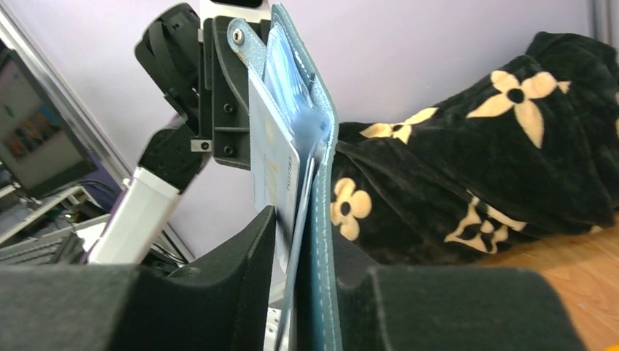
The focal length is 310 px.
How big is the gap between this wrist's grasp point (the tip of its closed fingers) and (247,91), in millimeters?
91

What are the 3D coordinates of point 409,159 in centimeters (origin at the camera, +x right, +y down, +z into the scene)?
(17.8, -2.4, 54.5)

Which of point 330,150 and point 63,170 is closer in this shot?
point 330,150

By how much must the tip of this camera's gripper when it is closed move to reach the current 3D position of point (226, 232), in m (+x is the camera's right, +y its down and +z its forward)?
(-0.186, 0.123, 0.605)

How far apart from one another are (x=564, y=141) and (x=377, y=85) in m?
0.336

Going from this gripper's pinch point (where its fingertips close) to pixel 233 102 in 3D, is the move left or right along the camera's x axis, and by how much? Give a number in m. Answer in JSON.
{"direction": "left", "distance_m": 0.046}

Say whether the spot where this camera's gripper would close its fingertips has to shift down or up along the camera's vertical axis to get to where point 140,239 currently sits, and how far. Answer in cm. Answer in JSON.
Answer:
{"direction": "down", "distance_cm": 6.0}

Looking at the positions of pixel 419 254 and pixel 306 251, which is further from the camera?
pixel 419 254

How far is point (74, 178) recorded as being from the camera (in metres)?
0.545

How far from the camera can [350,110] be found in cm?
66.8

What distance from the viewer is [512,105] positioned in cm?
53.0

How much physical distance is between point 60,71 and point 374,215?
2.118ft

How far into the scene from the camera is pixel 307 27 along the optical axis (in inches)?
23.51

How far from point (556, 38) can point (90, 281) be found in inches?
29.78

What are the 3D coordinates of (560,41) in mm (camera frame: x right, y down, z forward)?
(454, -236, 556)

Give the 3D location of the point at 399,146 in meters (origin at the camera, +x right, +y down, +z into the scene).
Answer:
(0.169, -0.049, 0.569)

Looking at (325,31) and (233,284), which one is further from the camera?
(325,31)

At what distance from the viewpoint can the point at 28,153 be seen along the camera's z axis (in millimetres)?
576

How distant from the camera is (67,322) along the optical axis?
1.19 inches

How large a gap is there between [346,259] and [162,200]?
316mm

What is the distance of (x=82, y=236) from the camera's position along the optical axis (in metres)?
0.569

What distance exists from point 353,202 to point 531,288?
1.771ft

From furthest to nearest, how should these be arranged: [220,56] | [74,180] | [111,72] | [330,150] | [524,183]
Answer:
1. [111,72]
2. [74,180]
3. [524,183]
4. [220,56]
5. [330,150]

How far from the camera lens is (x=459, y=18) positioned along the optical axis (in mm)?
612

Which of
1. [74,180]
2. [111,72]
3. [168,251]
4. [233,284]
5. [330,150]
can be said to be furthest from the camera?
[168,251]

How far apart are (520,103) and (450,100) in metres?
0.123

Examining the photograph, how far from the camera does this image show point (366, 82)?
2.125ft
